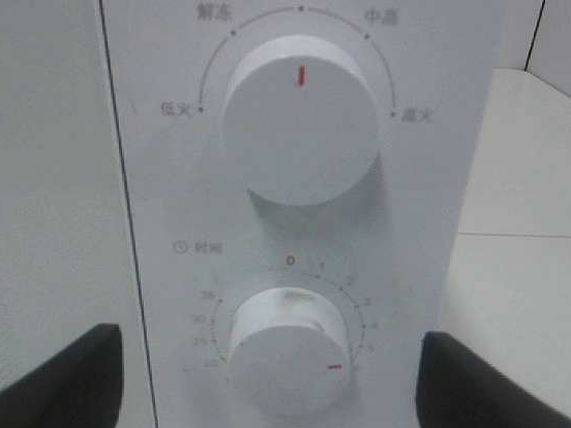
Operator: How far away is the round white timer dial @ (287, 353) from the hand's fingertips, in centimetres? Round it. Use a full sentence.
Robot: The separation between the fingertips and the round white timer dial @ (287, 353) measures 3 centimeters.
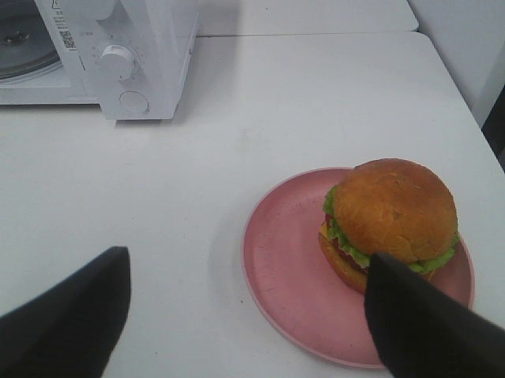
Operator: How far away is the pink round plate @ (289, 261) from the hand's fingertips, in centimetres? Round it. Use a full sentence.
Robot: The separation between the fingertips and the pink round plate @ (289, 261) measures 27 centimeters.
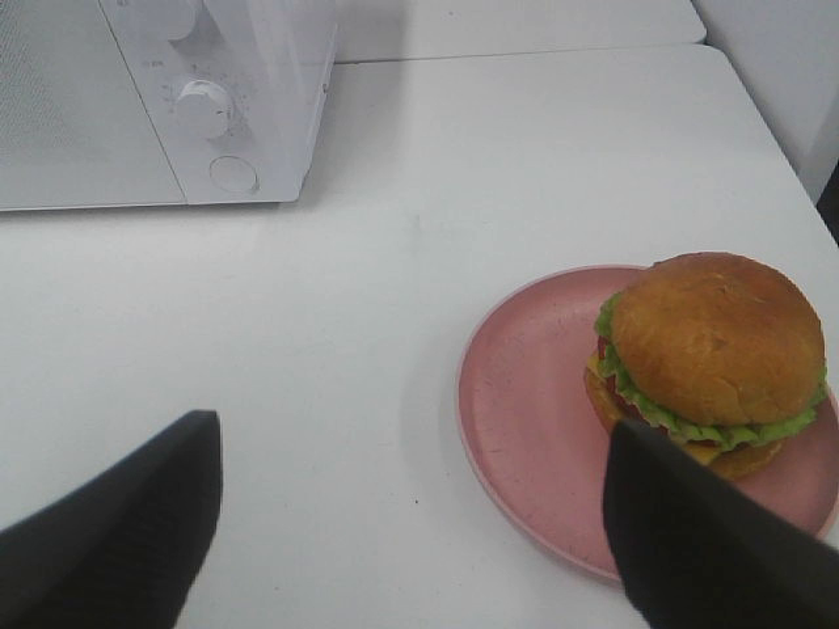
Operator: How far away is the microwave @ (131, 105) from the hand's fingertips, in centimetres? Round it. Use a full sentence.
Robot: The separation between the fingertips and the microwave @ (131, 105) measures 44 centimeters.
